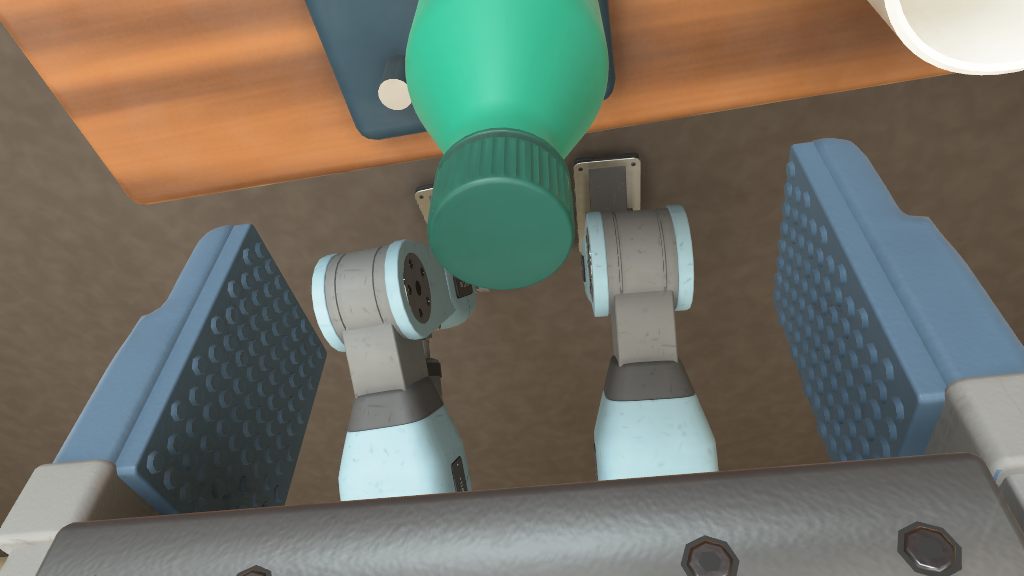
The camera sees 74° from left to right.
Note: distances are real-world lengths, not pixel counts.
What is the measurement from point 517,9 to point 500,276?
0.071 metres

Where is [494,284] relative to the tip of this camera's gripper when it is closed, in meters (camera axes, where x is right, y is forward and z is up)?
(-0.006, 0.025, -0.004)

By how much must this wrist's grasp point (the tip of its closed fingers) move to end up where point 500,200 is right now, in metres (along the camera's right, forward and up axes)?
(-0.005, 0.008, 0.013)

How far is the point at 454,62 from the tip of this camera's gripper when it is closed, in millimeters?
68

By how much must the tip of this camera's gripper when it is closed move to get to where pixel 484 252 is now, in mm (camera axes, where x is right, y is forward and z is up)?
(-8, 18, 3)

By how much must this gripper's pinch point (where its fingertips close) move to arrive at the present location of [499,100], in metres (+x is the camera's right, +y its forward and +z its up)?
(-0.005, 0.030, 0.040)

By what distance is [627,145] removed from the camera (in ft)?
4.120

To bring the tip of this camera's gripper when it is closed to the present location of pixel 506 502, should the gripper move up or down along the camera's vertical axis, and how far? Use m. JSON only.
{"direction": "down", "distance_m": 0.026}

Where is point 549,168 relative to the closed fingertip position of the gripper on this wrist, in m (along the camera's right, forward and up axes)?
(0.006, 0.014, 0.021)

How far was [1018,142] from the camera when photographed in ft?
4.073

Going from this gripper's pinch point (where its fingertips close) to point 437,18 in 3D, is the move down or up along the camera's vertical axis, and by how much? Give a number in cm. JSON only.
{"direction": "up", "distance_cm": 6.6}

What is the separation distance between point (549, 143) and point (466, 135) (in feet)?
0.065

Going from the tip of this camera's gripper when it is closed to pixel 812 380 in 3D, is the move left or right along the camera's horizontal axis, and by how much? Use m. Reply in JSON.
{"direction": "right", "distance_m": 0.048}

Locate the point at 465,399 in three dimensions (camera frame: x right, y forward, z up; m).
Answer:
(-0.124, 1.811, -0.297)

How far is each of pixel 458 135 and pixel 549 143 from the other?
22mm

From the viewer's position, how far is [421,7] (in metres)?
0.191

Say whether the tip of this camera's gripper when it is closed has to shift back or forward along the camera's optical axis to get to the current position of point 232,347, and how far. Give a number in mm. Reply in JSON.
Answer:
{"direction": "back", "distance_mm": 19}

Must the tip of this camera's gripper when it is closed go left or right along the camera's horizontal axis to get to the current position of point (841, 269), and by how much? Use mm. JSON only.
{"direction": "right", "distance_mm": 43}

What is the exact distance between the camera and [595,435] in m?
0.835

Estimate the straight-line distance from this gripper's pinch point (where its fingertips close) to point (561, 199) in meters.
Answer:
0.019
